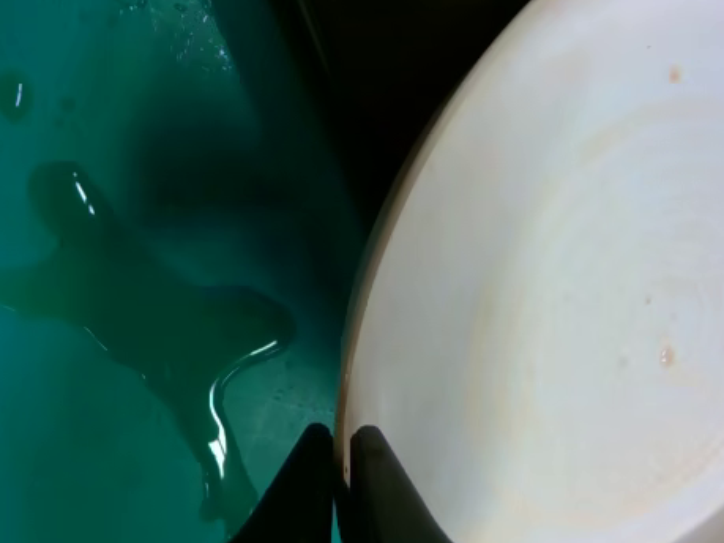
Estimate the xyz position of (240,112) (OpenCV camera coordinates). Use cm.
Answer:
(-3.0, -3.9, 12.3)

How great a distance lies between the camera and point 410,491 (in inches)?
2.71

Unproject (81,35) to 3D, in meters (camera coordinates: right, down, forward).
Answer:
(-0.062, -0.052, 0.110)

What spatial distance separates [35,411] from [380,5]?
0.447ft

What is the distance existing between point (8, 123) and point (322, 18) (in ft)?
0.248

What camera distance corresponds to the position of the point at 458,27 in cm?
13.0

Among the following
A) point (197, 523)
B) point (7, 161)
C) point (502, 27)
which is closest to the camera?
point (7, 161)

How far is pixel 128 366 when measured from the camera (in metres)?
0.135

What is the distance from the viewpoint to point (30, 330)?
0.125 meters

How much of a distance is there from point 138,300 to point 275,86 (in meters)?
0.064

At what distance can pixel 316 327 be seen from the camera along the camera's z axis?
146mm

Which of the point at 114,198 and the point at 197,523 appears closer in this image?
the point at 114,198

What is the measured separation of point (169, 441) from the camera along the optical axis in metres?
0.144

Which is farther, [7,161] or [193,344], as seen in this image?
[193,344]

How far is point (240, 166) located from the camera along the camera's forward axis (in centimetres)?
12.7

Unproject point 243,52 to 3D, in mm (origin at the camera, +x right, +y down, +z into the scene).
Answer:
(-28, -52, 119)

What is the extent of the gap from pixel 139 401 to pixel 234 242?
5.2 cm

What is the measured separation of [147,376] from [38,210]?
0.050 metres

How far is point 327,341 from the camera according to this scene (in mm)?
148

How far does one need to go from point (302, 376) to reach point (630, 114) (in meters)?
0.109

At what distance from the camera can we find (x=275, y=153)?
128 mm

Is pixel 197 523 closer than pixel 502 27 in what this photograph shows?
No

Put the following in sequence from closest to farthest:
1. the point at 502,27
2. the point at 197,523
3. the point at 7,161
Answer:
the point at 7,161 → the point at 502,27 → the point at 197,523
